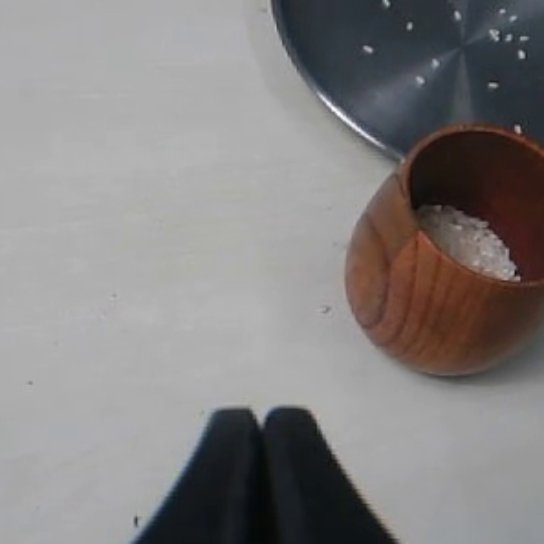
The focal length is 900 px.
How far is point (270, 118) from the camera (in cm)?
40.8
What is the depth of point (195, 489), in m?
0.093
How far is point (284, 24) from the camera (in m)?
0.418
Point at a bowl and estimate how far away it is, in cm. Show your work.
Pixel: (446, 319)
Opposite edges: (393, 356), (535, 143)
Apparent size = sqrt((535 - 393)^2 + (356 - 143)^2) = 256 px
Physical size ≈ 9.2 cm
Distance from the camera = focal length * physical size / apparent size = 900 * 9.2 / 256 = 32.3 cm
